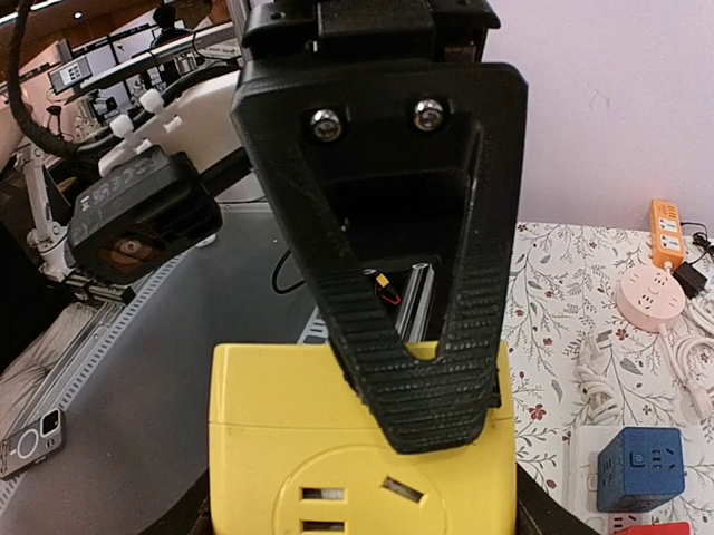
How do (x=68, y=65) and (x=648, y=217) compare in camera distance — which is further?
(x=68, y=65)

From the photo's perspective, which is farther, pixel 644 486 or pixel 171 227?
pixel 644 486

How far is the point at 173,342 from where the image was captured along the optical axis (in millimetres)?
531

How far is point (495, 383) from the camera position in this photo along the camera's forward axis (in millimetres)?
65

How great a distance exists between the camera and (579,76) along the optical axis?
46.1cm

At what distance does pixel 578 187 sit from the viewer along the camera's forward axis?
57.8cm

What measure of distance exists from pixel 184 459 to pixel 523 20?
0.738 metres

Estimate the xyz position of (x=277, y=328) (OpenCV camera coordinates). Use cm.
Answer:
(-11.3, 8.7, 51.8)

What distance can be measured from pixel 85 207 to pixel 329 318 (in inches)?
3.70

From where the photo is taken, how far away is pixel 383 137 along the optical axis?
71mm

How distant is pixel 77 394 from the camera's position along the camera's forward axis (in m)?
0.474

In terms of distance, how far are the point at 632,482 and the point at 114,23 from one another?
5.415 m

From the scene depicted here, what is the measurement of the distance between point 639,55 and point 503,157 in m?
0.592

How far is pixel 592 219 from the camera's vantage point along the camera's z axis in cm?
60.4

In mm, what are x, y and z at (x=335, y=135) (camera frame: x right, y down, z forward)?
(-4, -25, 69)

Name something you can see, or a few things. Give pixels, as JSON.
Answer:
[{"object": "phone", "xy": [31, 438]}]

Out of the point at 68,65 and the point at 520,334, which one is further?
the point at 68,65

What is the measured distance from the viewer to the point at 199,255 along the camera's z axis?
27.66 inches
